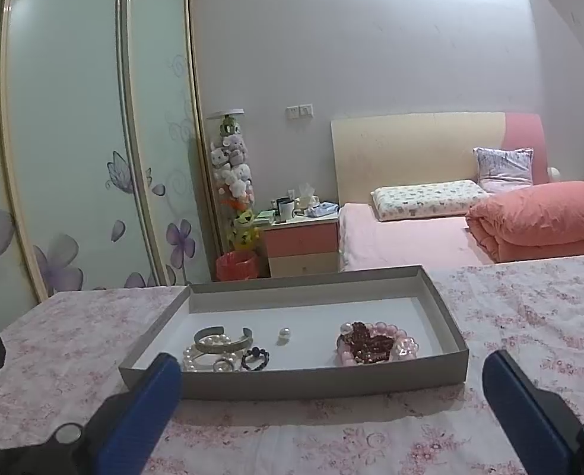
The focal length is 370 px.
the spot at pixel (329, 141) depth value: 233 cm
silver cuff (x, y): (224, 339)
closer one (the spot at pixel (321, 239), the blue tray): Blue tray not visible
